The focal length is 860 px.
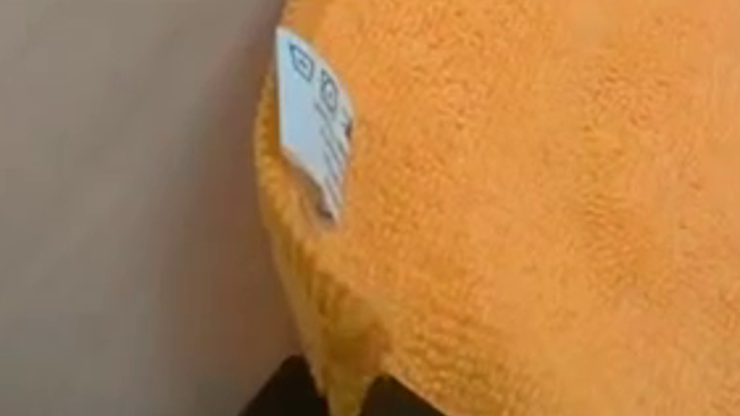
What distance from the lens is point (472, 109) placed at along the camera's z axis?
0.449 feet

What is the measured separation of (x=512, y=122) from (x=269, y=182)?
46mm

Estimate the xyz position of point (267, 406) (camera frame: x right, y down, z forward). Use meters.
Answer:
(-0.010, 0.020, 0.084)

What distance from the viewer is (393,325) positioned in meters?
0.117

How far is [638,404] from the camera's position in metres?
0.136

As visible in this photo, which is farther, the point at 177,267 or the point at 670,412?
the point at 670,412

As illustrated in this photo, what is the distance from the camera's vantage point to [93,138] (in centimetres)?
11.0

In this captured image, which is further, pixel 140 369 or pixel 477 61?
pixel 477 61

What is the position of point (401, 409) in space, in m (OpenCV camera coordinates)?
(0.003, 0.020, 0.087)

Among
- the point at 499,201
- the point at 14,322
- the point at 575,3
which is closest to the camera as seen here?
the point at 14,322

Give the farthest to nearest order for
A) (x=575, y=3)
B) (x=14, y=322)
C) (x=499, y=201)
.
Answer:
(x=575, y=3), (x=499, y=201), (x=14, y=322)

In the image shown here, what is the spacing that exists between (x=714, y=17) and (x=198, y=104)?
10.4 centimetres

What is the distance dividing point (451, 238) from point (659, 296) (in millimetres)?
40

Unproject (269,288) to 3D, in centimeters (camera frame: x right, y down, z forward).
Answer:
(-1.4, 1.1, 11.5)

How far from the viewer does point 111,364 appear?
4.00 inches

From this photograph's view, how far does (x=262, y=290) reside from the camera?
11.4 centimetres

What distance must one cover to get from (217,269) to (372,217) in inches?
0.92

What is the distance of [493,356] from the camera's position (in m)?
0.124

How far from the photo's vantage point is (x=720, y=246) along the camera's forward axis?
15.5cm

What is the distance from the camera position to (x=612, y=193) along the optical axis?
146 mm

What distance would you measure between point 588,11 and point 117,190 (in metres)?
0.090

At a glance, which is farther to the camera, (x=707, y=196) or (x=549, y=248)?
(x=707, y=196)
